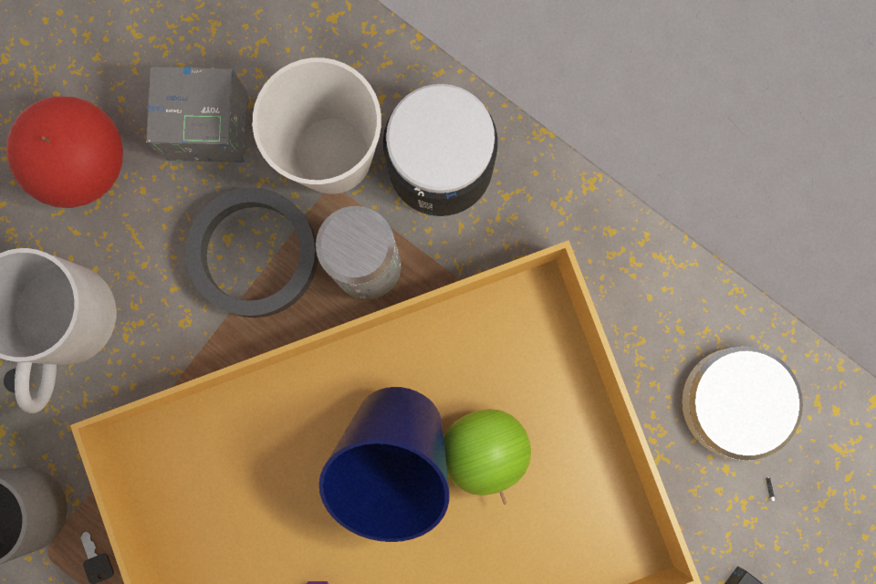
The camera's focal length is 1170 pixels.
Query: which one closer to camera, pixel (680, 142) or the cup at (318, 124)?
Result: The nearer one is the cup at (318, 124).
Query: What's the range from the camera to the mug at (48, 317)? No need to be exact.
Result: 91 cm, roughly.
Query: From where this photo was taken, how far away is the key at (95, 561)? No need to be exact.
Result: It's roughly 90 cm from the lens.
